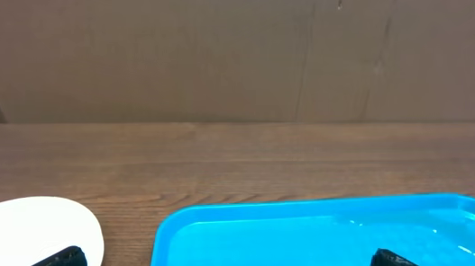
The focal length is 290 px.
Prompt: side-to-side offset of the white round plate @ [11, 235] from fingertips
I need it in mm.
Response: Left by 236 mm.

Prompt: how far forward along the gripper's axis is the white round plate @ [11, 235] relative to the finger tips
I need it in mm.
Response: 175 mm.

